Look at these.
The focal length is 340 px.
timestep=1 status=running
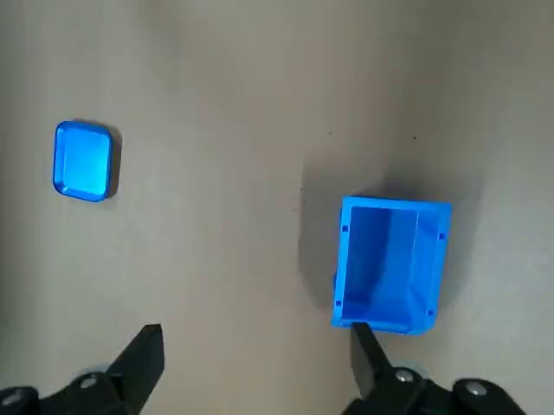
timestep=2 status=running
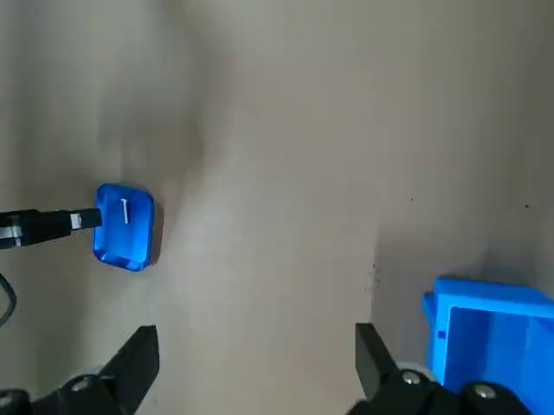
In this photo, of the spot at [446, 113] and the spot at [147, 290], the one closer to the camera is the spot at [446, 113].
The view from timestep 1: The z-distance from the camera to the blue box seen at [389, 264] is 443 mm.
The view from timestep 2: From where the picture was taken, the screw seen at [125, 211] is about 427 mm away.
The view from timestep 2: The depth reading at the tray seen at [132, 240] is 433 mm.
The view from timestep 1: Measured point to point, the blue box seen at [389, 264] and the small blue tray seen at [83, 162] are 453 mm apart.
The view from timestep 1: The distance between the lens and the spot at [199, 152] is 461 mm.
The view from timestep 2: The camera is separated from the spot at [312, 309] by 390 mm.
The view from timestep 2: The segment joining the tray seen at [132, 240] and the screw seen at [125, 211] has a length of 39 mm.
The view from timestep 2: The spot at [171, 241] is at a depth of 431 mm.
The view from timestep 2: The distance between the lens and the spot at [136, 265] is 435 mm.
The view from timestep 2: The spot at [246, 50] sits 374 mm from the camera.
